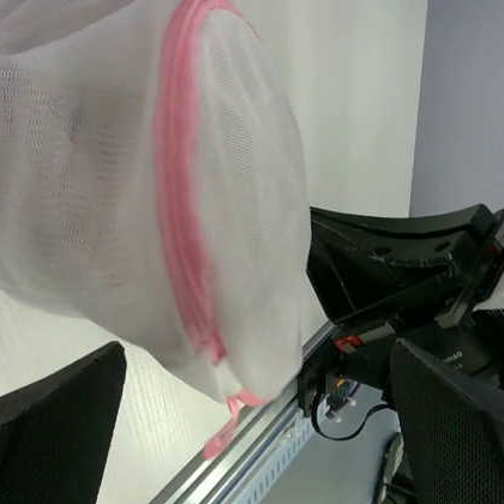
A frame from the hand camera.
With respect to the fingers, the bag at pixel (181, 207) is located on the left.
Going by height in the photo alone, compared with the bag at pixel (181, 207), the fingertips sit lower.
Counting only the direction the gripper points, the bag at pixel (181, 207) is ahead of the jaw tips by 1.7 centimetres.
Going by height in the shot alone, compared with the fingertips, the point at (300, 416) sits lower.
